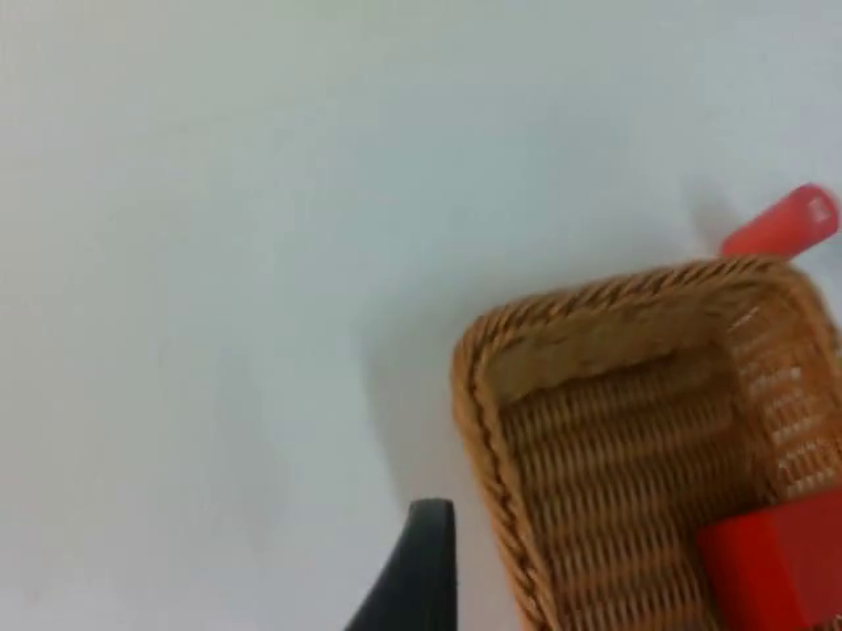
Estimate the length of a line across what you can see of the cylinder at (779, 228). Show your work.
Physical size: about 3.1 cm
Edge pixels: (766, 209), (797, 255)
Size in the image = sqrt((797 - 766)^2 + (255 - 209)^2) = 55 px
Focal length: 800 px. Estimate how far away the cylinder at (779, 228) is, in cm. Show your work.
Distance from the camera = focal length * physical size / size in the image = 800 * 3.1 / 55 = 45.1 cm
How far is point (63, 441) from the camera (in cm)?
35.1
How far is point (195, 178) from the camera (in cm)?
40.3
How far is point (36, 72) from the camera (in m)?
0.401
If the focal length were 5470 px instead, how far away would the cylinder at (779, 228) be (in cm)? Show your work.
Distance from the camera = focal length * physical size / size in the image = 5470 * 3.1 / 55 = 308.3 cm
